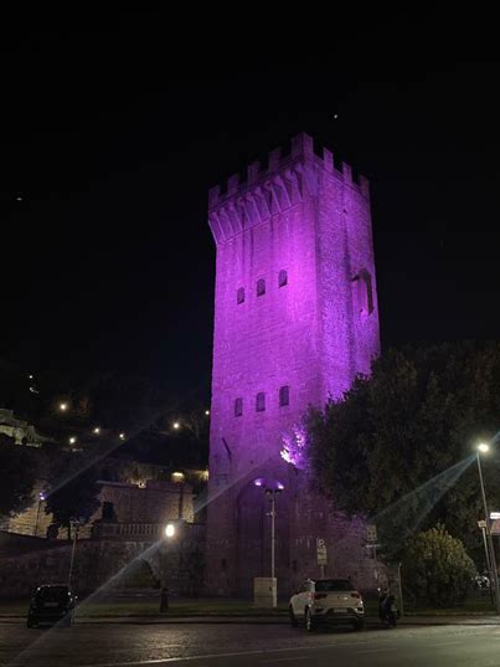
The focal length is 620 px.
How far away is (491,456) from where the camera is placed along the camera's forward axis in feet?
91.1

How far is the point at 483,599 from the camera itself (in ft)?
109

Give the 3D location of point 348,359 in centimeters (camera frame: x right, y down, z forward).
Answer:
(615, 163, 3911)

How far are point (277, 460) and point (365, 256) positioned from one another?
15.7 meters

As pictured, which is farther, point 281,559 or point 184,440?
point 184,440

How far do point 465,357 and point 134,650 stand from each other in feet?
74.1

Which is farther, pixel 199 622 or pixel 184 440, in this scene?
pixel 184 440

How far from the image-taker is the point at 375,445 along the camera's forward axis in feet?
96.6

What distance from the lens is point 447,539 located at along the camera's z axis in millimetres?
26088

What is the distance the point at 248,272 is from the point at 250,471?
13.7 m

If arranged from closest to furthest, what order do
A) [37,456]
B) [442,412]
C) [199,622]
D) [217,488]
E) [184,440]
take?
[199,622]
[442,412]
[217,488]
[37,456]
[184,440]

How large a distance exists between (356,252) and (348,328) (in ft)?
20.5

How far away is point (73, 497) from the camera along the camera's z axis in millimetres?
55651

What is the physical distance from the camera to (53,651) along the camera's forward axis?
45.4ft

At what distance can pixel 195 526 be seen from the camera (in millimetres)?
43048

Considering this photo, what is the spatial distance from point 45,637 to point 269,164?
34.1 meters

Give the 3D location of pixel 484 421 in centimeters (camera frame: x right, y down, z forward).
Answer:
(1064, 399, 2829)

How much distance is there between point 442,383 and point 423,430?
2.88 m

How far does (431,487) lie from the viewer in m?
28.0

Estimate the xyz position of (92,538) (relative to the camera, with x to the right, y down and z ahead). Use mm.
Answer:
(-10394, 13503, 41443)

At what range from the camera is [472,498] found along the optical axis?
28327 mm

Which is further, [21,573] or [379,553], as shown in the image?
[21,573]

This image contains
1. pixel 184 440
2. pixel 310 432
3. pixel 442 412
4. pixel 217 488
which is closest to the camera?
pixel 442 412
